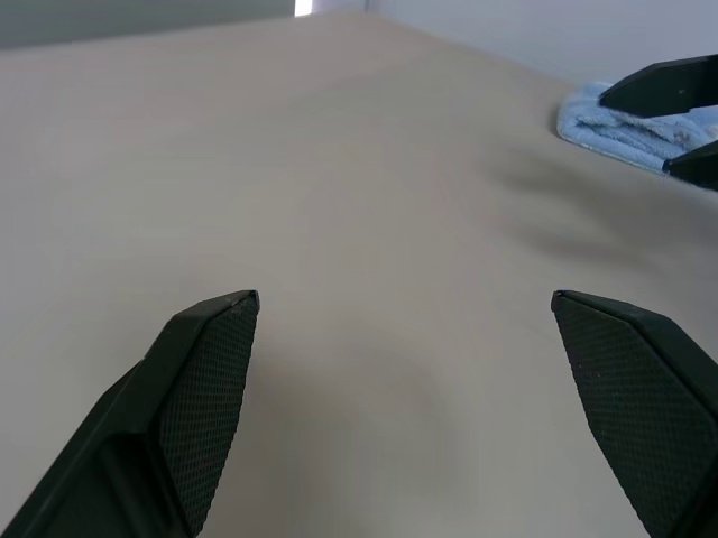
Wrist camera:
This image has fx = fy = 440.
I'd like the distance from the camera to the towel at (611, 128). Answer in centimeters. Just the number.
43.8

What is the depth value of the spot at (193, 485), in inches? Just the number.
2.6

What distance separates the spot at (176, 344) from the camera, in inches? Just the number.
2.7

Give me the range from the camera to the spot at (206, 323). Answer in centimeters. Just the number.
7.6

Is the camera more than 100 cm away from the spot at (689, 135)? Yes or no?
No

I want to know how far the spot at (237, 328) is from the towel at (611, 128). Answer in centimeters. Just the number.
47.1

